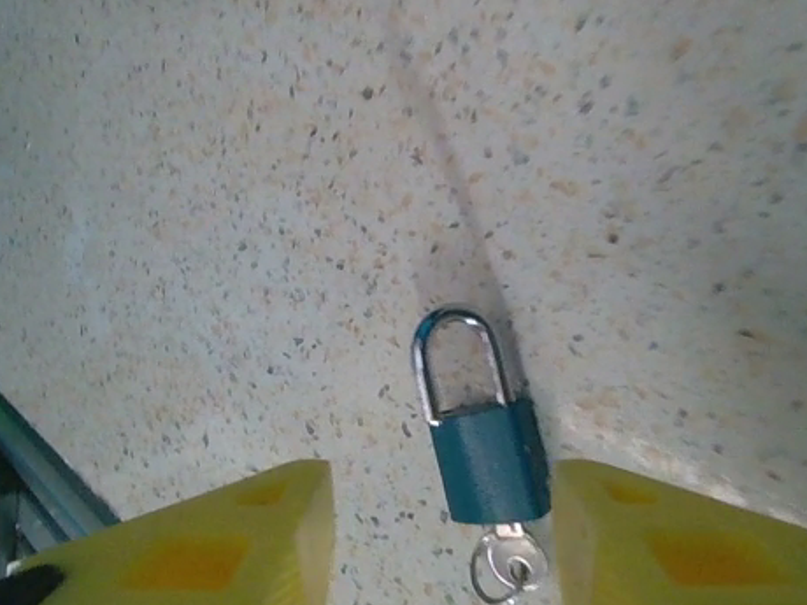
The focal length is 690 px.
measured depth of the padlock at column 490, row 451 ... 0.146 m
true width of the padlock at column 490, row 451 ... 0.023 m
